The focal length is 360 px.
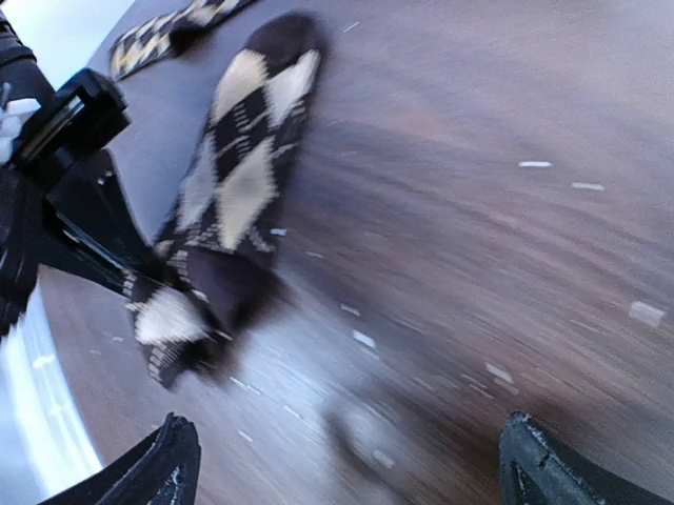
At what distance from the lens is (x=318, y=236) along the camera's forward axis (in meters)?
0.146

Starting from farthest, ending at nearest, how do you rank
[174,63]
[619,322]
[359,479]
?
[174,63] → [359,479] → [619,322]

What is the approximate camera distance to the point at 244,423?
13.7cm

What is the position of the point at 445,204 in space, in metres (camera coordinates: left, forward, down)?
(-0.038, 0.127, -0.017)

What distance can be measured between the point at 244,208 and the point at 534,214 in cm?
12.6

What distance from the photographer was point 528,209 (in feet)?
0.372

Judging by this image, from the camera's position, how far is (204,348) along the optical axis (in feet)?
0.491

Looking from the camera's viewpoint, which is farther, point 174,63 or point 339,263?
point 174,63

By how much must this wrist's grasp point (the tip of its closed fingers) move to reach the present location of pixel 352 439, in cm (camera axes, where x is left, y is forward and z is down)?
(-0.2, 2.5, 1.4)

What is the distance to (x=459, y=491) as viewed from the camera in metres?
0.097

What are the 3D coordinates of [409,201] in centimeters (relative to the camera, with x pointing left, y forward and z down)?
(-2.5, 13.3, -1.9)

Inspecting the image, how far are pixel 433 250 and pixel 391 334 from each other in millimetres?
33

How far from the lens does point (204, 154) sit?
0.189 m

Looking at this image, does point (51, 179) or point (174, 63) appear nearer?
point (51, 179)

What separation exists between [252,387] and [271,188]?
9.0 centimetres

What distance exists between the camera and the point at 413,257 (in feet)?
0.416

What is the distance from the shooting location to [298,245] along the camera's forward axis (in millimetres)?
149

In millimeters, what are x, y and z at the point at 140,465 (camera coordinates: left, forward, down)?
(47, 64, 50)

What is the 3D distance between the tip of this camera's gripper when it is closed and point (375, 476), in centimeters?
3.3

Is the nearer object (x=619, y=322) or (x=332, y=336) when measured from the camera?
(x=619, y=322)

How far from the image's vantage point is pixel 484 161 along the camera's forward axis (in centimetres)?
12.5

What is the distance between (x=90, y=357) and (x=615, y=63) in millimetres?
348

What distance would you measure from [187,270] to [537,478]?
161 mm

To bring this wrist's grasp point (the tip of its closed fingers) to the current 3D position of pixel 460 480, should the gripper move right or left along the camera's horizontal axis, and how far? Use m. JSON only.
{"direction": "right", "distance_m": 0.038}

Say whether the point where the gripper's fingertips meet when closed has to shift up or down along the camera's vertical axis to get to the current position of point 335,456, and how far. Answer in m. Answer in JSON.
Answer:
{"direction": "down", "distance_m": 0.022}

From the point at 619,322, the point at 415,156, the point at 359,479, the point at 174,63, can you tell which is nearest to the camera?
the point at 619,322

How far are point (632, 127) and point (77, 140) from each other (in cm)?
22.9
